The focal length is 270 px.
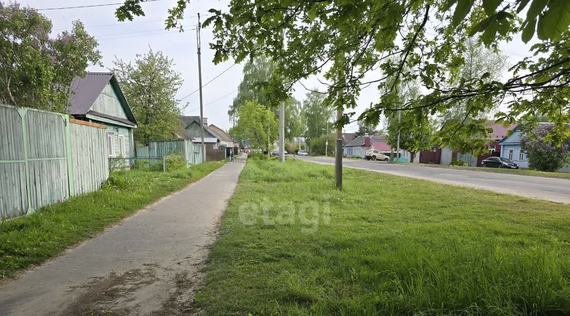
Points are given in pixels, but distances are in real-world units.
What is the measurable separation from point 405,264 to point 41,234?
5610 mm

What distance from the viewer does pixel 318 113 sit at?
188 ft

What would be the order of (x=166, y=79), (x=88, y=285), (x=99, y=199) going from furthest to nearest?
(x=166, y=79) > (x=99, y=199) > (x=88, y=285)

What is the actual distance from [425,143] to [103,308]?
4848 mm

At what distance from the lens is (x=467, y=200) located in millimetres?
8086

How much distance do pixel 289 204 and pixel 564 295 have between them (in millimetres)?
5677

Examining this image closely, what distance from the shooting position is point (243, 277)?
3.25 metres

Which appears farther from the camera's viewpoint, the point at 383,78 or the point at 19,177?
the point at 19,177

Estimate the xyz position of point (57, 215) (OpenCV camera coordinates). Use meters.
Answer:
(-4.57, 1.15, 5.51)

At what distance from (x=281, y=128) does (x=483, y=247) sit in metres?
21.2

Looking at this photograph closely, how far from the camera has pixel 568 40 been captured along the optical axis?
3520 mm

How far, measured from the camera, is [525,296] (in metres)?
2.34

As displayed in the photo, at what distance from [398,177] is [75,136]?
13594 mm

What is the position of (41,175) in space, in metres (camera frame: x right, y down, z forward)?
(-5.34, 0.38, 6.02)

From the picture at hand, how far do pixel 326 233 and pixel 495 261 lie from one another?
247 centimetres

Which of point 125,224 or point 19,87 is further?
point 19,87

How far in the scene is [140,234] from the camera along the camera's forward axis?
5.13 meters

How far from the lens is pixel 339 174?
31.9 feet

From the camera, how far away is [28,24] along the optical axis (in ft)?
28.2

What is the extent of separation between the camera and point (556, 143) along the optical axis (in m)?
4.29

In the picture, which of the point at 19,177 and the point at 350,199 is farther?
the point at 350,199

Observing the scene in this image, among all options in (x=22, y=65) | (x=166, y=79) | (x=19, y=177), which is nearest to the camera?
(x=19, y=177)

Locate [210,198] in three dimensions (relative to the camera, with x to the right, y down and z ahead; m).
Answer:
(-2.44, 1.31, 8.97)
